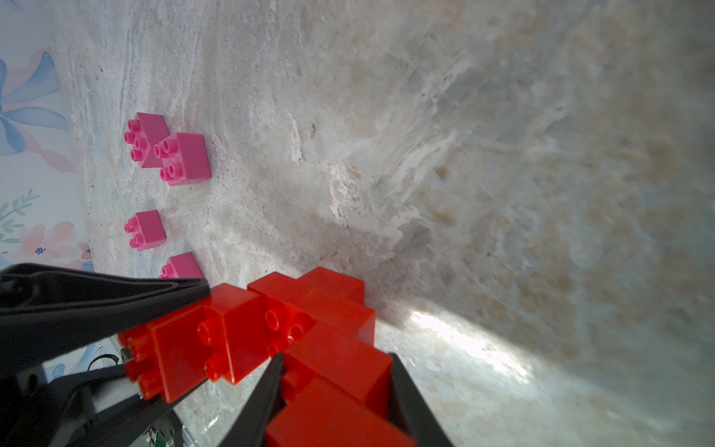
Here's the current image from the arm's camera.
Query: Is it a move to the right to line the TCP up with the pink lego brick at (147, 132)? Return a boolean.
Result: False
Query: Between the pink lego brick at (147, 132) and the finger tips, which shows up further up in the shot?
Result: In the shot, the pink lego brick at (147, 132) appears further up.
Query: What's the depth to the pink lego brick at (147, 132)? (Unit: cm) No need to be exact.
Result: Roughly 21 centimetres from the viewpoint.
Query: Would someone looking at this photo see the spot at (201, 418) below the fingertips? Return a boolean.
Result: True.
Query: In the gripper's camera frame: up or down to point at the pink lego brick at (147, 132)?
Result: Move the hand up.
